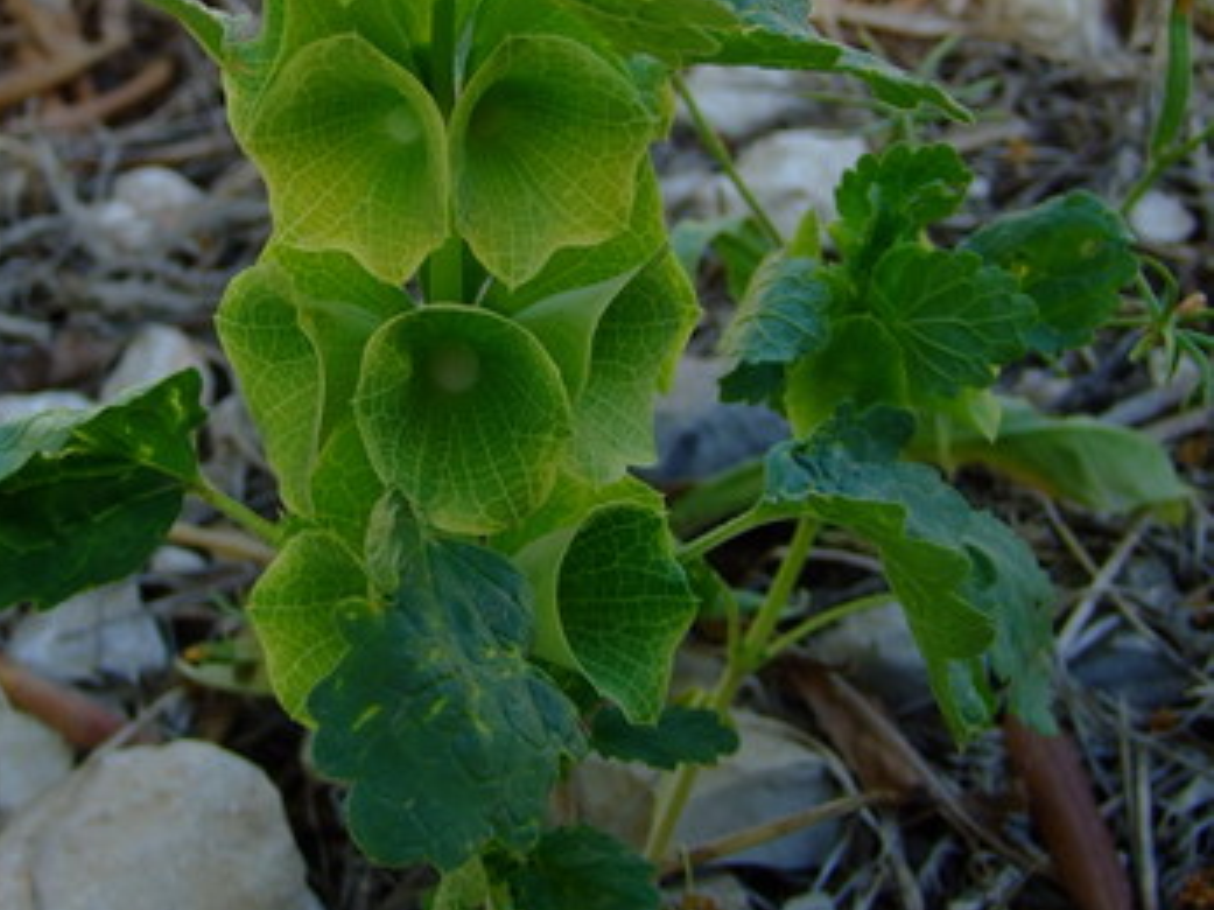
The camera sees the scalloped green leaf @ (442, 708) at a depth of 0.382 m.
The green bell-shaped bract @ (544, 152) lies at roughly 0.387 m from the camera.
Comparing the small green leaflet @ (687, 5) with the dead leaf @ (1072, 827), the object at greater depth is the dead leaf.
Between the green weed sprout @ (523, 400) and pixel (1187, 810), the one lying at greater depth is pixel (1187, 810).
